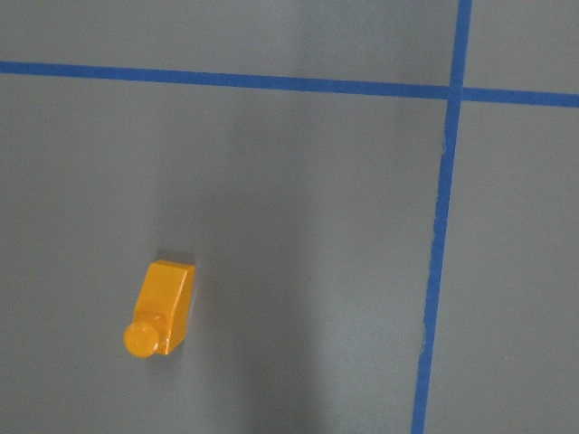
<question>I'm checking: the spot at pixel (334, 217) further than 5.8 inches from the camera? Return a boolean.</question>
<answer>True</answer>
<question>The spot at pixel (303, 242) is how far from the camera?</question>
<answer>33.6 centimeters or so.</answer>
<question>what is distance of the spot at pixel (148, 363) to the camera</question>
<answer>Around 35.5 centimeters.</answer>
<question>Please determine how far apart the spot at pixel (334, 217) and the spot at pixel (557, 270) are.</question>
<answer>They're about 17.5 centimeters apart.</answer>
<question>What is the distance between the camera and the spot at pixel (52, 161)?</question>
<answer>The depth is 35.2 centimeters.</answer>
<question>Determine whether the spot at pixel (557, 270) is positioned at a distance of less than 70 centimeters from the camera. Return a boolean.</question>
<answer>True</answer>
